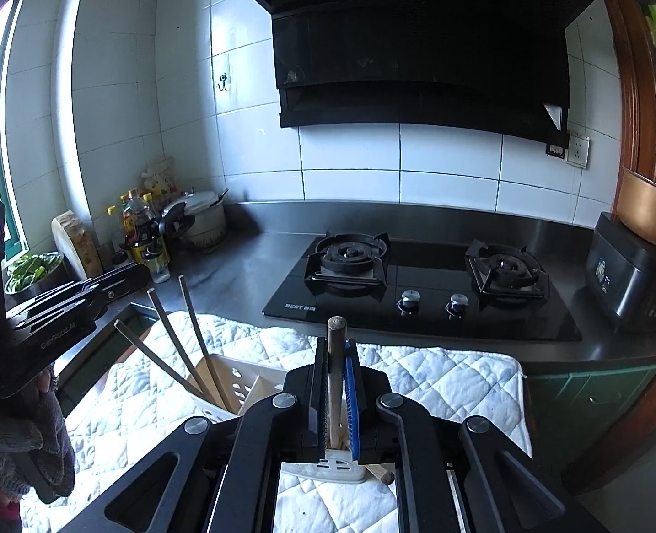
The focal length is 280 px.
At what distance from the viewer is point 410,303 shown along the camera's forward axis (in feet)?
1.897

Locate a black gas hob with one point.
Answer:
(420, 285)

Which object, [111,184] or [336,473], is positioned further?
[111,184]

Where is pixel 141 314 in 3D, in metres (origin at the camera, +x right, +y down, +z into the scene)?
(-0.549, 0.137, 0.689)

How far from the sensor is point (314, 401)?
0.258ft

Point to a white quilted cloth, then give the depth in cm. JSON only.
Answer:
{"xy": [425, 377], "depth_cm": 40.0}

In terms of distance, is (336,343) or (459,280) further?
(459,280)

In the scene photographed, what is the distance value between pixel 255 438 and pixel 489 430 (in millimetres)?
64

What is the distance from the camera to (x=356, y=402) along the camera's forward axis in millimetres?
80

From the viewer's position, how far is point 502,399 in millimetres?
332

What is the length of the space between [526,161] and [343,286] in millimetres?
704

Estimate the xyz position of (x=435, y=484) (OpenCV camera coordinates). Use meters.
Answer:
(0.024, 0.048, 0.045)

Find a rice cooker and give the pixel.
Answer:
[631, 276]

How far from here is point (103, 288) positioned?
143 millimetres

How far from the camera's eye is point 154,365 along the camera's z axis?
1.456 feet

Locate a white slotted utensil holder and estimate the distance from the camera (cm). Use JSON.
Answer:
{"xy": [237, 388], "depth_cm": 30.2}

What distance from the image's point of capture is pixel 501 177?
0.740m

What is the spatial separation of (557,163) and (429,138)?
45.1cm

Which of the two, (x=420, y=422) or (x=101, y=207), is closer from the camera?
(x=420, y=422)

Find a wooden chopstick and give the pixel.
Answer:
(336, 331)

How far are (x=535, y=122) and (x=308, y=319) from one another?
82.5 cm

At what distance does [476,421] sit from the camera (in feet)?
0.210
